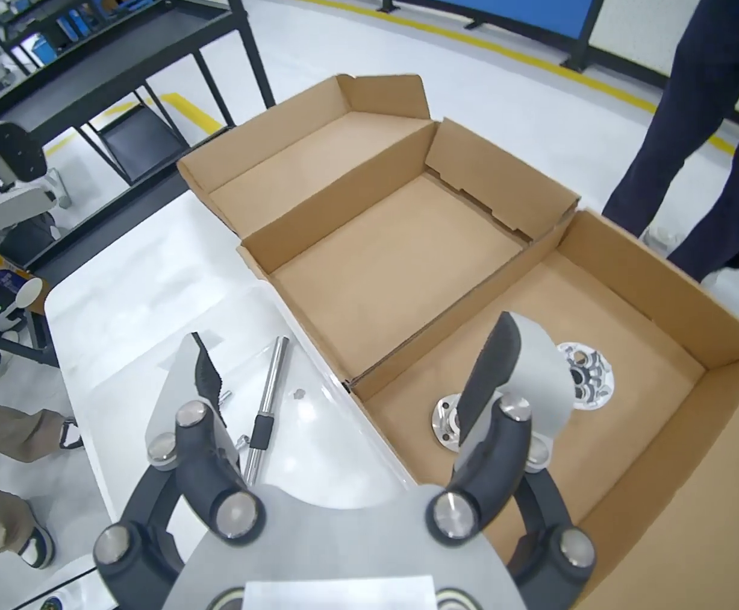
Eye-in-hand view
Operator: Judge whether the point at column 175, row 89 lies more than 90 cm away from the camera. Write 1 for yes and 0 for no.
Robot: 1
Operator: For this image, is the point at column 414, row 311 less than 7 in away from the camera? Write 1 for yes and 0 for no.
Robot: 0
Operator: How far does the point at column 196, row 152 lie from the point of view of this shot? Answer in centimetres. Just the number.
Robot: 44.0
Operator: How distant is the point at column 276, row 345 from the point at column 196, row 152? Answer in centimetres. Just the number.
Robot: 35.5
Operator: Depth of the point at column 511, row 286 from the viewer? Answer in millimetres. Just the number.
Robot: 360
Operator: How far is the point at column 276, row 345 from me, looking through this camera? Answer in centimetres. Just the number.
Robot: 33.4
